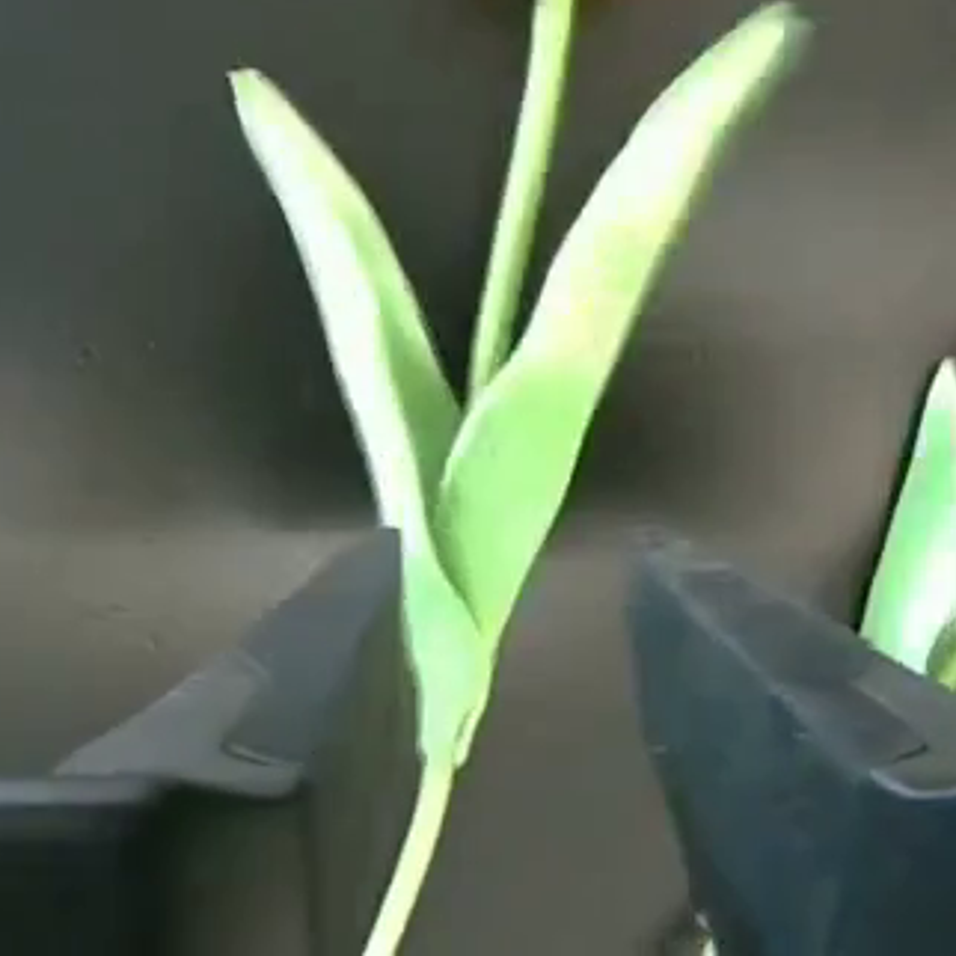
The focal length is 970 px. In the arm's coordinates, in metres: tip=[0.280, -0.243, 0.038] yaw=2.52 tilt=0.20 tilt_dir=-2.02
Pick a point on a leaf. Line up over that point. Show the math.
Leaf: at (452, 642)
Where the gripper would land: (529, 525)
Offset right in the picture ~ -0.010 m
Offset up in the picture ~ -0.015 m
Picture right, in the arm's axes = (cos(yaw), sin(yaw)) = (cos(2.52), sin(2.52)) = (-0.813, 0.582)
Picture up, in the arm's axes = (-sin(yaw), cos(yaw)) = (-0.582, -0.813)
Move = offset right * picture right + offset up * picture up = -0.010 * (-0.813, 0.582) + (-0.015) * (-0.582, -0.813) = (0.017, 0.006) m
Target = tip + move = (0.280, -0.243) + (0.017, 0.006) = (0.297, -0.237) m
Distance to move = sqrt(0.017**2 + 0.006**2) = 0.018 m
Already lined up (within 0.02 m)? 0.018 < 0.02, so yes
